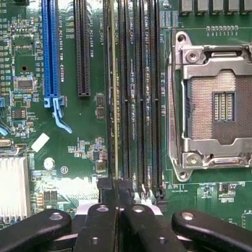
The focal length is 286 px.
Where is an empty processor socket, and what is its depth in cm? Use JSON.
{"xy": [222, 107], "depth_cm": 19.6}
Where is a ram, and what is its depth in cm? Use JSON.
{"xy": [113, 88], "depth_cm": 19.1}
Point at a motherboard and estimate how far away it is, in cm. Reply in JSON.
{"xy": [69, 163], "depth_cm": 19.7}
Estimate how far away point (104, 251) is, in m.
0.08
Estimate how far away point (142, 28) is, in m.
0.19
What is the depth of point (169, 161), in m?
0.20
